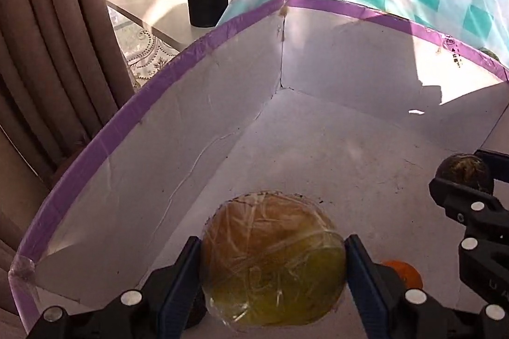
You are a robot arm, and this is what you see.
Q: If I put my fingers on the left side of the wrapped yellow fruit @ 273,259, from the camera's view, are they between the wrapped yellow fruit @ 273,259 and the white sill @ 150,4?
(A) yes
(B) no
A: A
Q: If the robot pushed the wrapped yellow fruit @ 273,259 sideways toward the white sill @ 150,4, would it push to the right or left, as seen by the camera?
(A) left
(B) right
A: A
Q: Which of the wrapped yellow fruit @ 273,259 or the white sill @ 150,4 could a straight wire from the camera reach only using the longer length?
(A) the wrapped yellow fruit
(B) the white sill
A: B
